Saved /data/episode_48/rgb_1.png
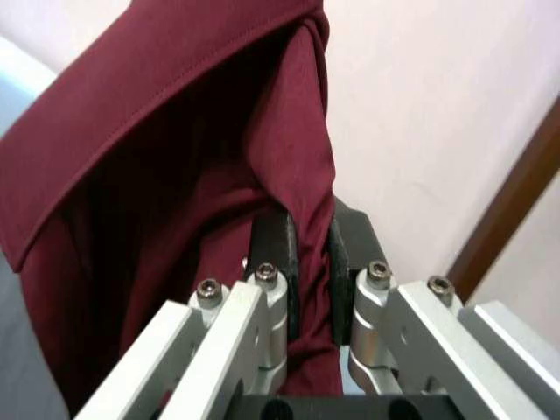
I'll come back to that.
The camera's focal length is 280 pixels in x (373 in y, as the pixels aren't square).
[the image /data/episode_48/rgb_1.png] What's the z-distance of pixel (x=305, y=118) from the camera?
The depth is 12.1 cm.
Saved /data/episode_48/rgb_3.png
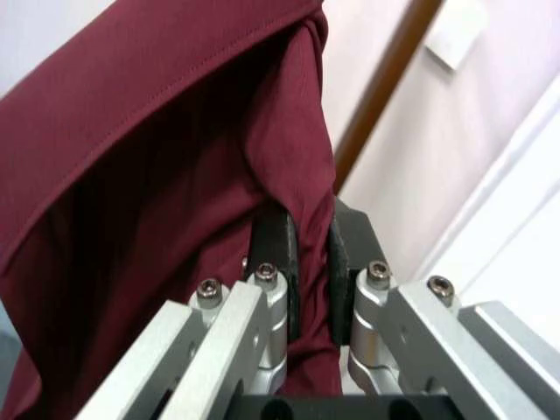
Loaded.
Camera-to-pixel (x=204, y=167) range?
I'd estimate 14.4 cm.
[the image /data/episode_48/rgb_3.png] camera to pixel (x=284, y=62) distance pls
It's roughly 12.0 cm from the lens.
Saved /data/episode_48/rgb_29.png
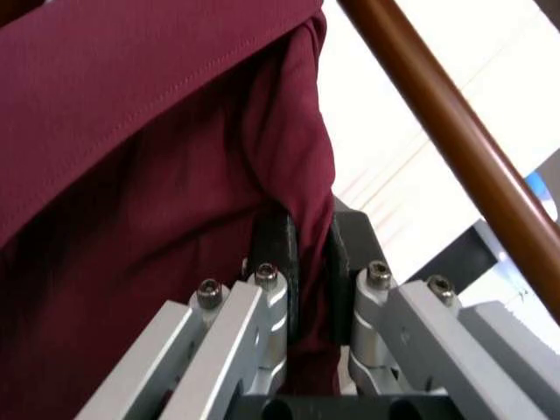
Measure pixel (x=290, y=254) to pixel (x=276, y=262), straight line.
Just about 0.6 cm.
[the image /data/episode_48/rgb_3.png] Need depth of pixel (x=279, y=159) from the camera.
Pixel (x=279, y=159) sits about 12.2 cm away.
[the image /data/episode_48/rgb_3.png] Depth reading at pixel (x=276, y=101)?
Roughly 12.3 cm from the viewpoint.
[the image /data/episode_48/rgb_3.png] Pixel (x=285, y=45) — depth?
It's roughly 12.2 cm from the lens.
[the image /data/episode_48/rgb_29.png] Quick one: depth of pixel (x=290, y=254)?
Somewhere near 10.1 cm.
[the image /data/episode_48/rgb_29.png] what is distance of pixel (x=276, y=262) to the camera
Roughly 9.8 cm from the viewpoint.
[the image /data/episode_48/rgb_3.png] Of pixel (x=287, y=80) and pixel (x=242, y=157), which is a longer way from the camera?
That would be pixel (x=242, y=157).
